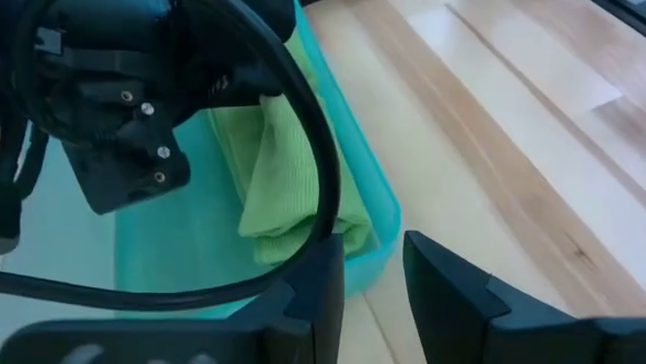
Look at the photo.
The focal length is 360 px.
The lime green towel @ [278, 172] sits 19.6cm from the camera.
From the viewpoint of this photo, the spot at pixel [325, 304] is 6.8cm away.
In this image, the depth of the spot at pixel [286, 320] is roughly 5.7cm.
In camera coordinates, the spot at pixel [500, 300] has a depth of 6.3cm.
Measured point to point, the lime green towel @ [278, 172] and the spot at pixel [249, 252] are 6.5cm apart.
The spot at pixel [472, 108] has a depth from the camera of 26.4cm.
